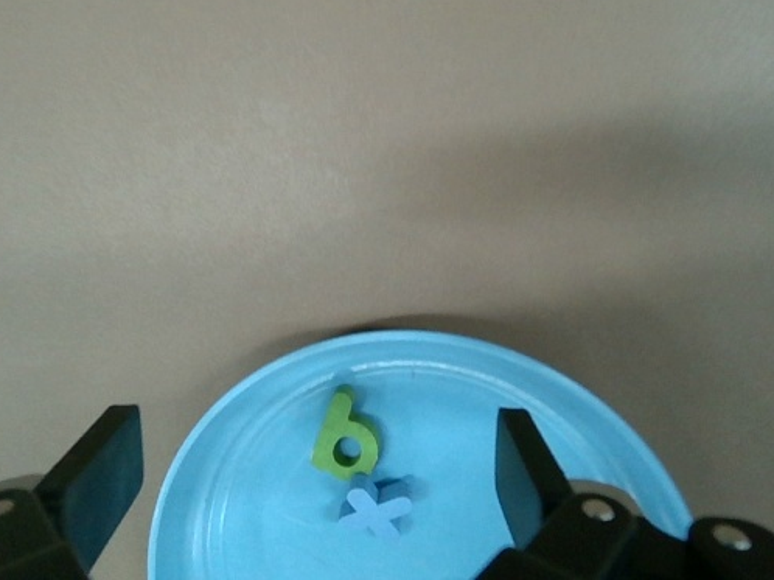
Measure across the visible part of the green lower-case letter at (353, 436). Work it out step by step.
Actual size ≈ 2.2 cm
Opposite edges: (322, 425), (378, 446)
Size in pixels = sqrt((378 - 322)^2 + (446 - 425)^2) = 60 px
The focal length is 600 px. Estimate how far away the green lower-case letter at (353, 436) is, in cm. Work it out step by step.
Depth = focal length * actual size / size in pixels = 600 * 2.2 / 60 = 22.0 cm
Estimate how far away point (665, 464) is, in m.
0.221
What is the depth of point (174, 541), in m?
0.231
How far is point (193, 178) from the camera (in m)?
0.239
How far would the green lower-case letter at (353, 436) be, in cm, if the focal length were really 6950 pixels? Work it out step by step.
Depth = focal length * actual size / size in pixels = 6950 * 2.2 / 60 = 254.8 cm
